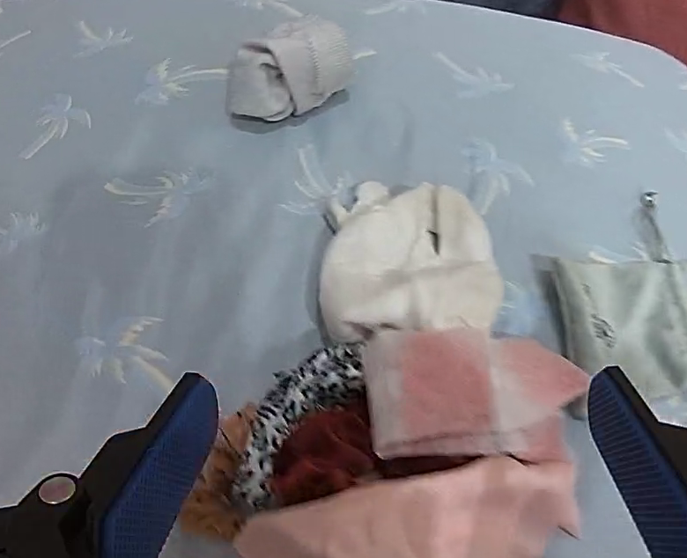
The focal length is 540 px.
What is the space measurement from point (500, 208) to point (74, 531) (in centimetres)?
24.8

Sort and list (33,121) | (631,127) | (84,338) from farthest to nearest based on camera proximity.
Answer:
1. (631,127)
2. (33,121)
3. (84,338)

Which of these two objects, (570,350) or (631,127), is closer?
(570,350)

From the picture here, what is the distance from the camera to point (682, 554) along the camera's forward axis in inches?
2.57

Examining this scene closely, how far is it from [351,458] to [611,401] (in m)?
0.093

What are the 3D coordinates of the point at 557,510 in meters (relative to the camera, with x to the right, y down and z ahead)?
(0.081, 0.093, 0.188)

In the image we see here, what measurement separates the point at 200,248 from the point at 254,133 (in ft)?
0.250

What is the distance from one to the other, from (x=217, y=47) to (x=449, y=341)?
0.243 meters

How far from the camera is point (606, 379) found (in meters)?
0.103

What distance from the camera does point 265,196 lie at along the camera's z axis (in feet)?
0.864

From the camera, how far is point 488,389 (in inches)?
7.17

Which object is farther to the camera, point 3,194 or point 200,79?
point 200,79

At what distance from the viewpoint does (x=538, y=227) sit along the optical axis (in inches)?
10.54

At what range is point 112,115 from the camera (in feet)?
0.930

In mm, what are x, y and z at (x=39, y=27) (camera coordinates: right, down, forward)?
(-232, -177, 325)

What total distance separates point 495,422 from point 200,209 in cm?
16.7

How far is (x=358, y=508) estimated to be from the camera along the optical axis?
15.8 cm

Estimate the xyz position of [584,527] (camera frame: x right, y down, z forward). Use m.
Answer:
(0.097, 0.107, 0.194)

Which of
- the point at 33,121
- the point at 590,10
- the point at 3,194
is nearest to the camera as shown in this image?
the point at 3,194

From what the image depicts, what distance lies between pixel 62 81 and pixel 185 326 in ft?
0.637

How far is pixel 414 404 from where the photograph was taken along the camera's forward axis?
16.7cm

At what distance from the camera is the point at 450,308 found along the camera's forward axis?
7.80 inches

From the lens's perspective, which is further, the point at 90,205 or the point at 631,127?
the point at 631,127
